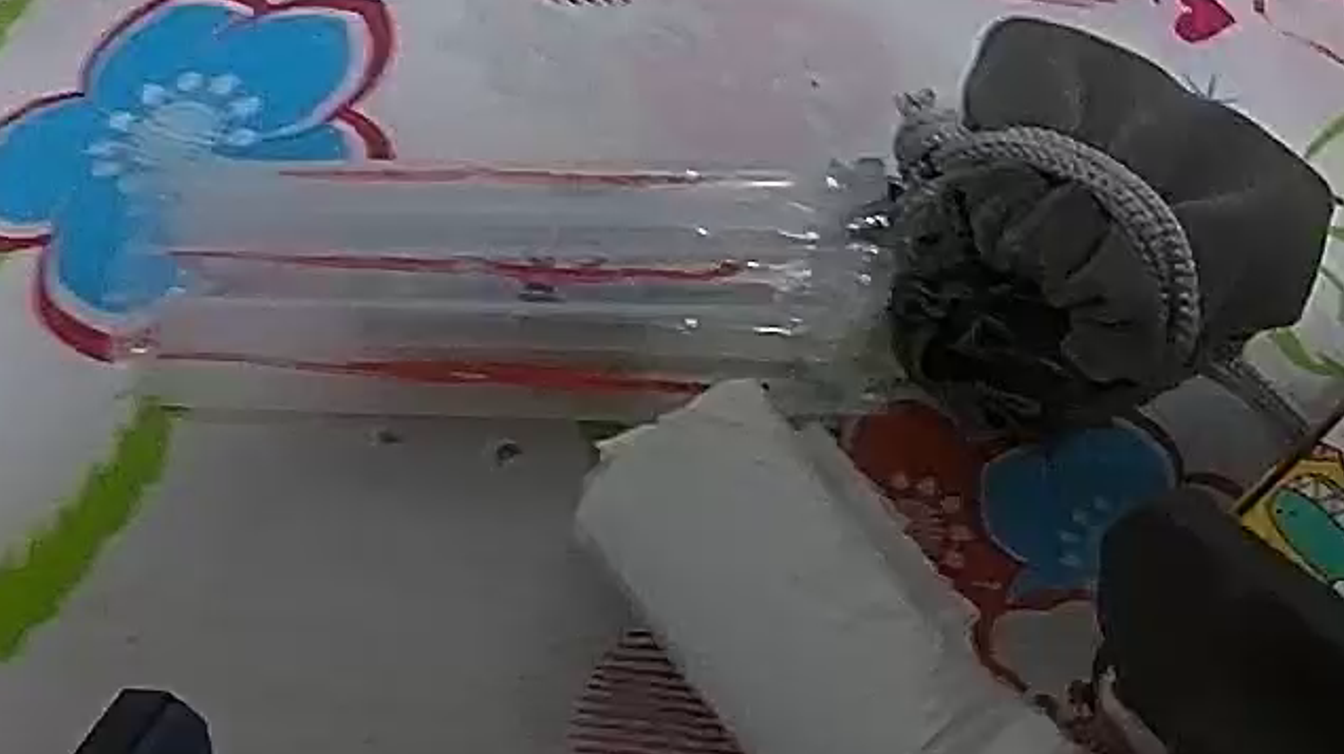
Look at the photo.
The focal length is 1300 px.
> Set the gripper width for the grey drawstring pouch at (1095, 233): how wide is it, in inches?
2.1
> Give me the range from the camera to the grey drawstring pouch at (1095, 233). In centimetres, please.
14.9
